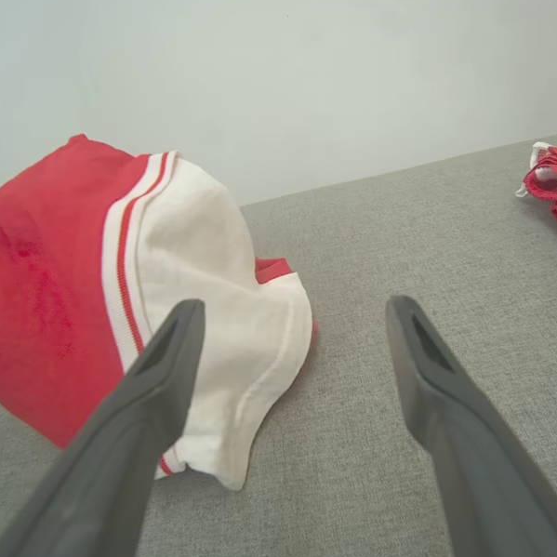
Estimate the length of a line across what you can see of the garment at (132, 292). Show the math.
Real span ≈ 13.5 cm
Edge pixels: (40, 433), (209, 175)
Span in the image = √((209 - 40)² + (433 - 175)²) = 308 px
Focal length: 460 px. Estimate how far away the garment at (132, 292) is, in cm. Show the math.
Distance = focal length · real span / span in the image = 460 · 13.5 / 308 = 20.2 cm
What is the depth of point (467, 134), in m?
0.631
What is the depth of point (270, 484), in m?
0.200
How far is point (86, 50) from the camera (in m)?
0.552
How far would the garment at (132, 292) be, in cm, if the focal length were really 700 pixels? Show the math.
Distance = focal length · real span / span in the image = 700 · 13.5 / 308 = 30.7 cm
